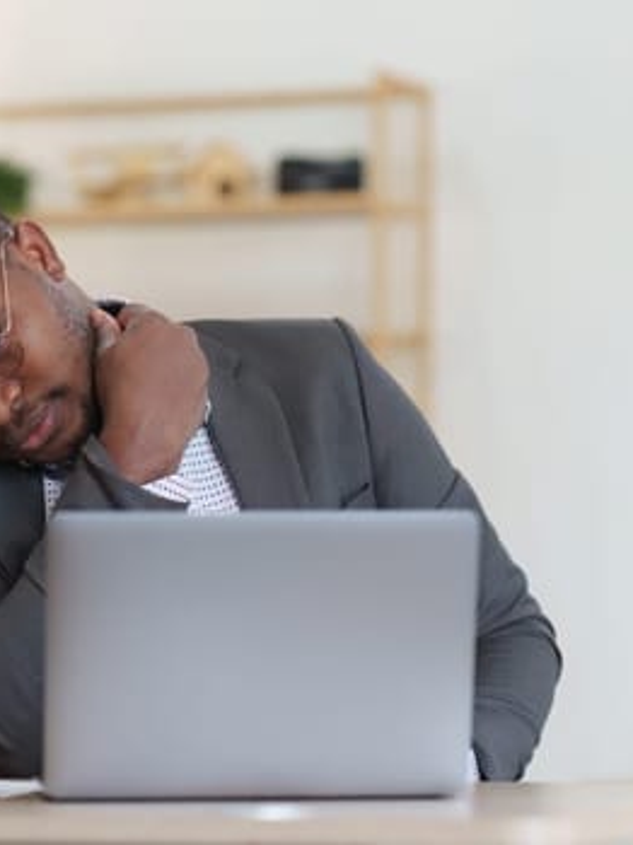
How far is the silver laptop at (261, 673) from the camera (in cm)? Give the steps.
Edges: (45, 654), (474, 654)
Real size ≈ 27.6 cm
Size in the image = 474 - 45 = 429 px
Focal length ≈ 2680 px
Depth = focal length · real size / size in the image = 2680 · 27.6 / 429 = 172.4 cm
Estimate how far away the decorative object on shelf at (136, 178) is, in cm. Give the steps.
Edges: (71, 174), (187, 161)
Real size ≈ 23.3 cm
Size in the image = √((187 - 71)² + (174 - 161)²) = 117 px
Depth = focal length · real size / size in the image = 2680 · 23.3 / 117 = 533.7 cm
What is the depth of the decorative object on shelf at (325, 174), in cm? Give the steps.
Edges: (275, 174), (364, 174)
Real size ≈ 17.2 cm
Size in the image = 364 - 275 = 89 px
Depth = focal length · real size / size in the image = 2680 · 17.2 / 89 = 517.9 cm
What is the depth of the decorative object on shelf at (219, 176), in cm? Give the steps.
Edges: (184, 174), (254, 174)
Real size ≈ 13.6 cm
Size in the image = 254 - 184 = 70 px
Depth = focal length · real size / size in the image = 2680 · 13.6 / 70 = 520.7 cm
